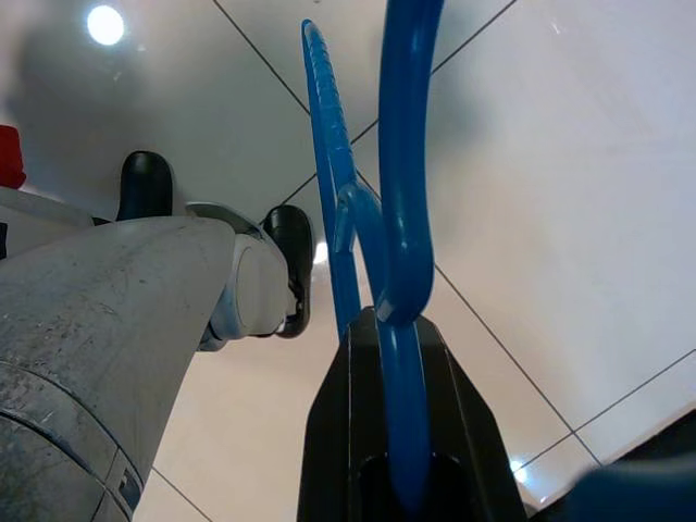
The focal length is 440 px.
Report the depth value at the white tiled floor near (566, 218). -> The camera is 61.3 cm from the white tiled floor near (566, 218).
From the camera, how far is the surface at (647, 371)? -> Around 68.5 cm.
is the surface at (281, 54) further away than 32 cm from cam -> yes
Tell me the distance from the viewpoint to the surface at (34, 61). -> Close to 57.3 cm.
How do the surface at (12, 369) and the surface at (499, 334) compare, which is closer to the camera? -> The surface at (12, 369) is closer.
What's the depth of the surface at (58, 480) in this frame? -> Looks like 10.9 cm.
